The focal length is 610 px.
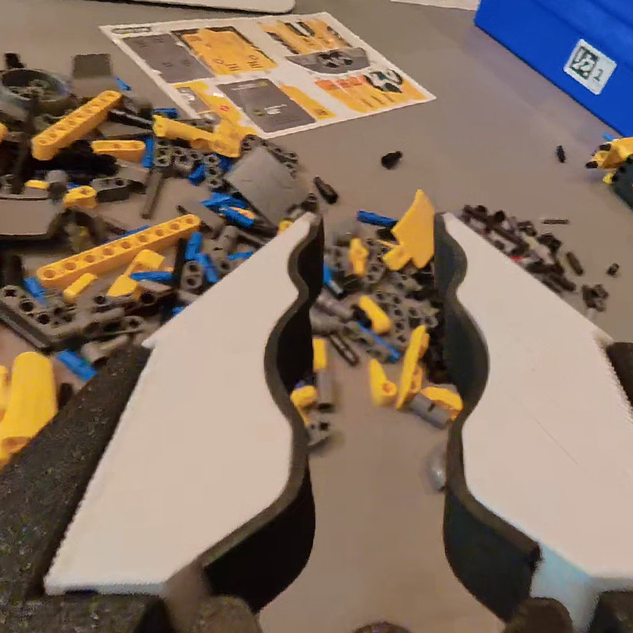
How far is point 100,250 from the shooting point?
10.16 inches

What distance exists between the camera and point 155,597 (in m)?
0.066

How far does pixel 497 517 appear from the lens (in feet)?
0.225

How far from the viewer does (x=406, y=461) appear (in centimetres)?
23.6

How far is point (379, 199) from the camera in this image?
0.344 metres

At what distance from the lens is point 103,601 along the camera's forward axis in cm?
6.6

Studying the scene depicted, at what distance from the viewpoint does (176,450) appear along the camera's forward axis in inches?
3.17
